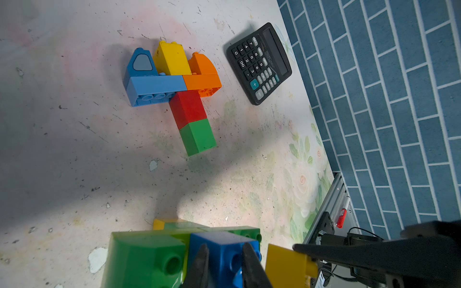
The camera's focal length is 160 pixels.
A curtain drawn sideways across the camera's view hides the calculator sooner than the yellow brick at (x=170, y=59). Was it drawn from the left or right?
a: right
b: left
=> a
After rotating this photo by 180 degrees, is the calculator to the left or right of the yellow brick at (x=170, y=59)?
a: left
b: right
=> a
